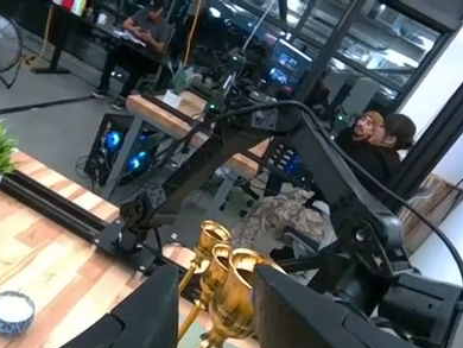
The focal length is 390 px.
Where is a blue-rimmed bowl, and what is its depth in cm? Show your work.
Position in the image: (10, 312)
Opposite edges: (10, 291), (10, 336)
Size in pixels = 336 - 291 = 45 px
Physical size ~ 6.7 cm
Distance from the camera = focal length * physical size / size in pixels = 390 * 6.7 / 45 = 58.1 cm
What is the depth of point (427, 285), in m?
0.43
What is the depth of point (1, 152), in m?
0.73
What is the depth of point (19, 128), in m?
3.36
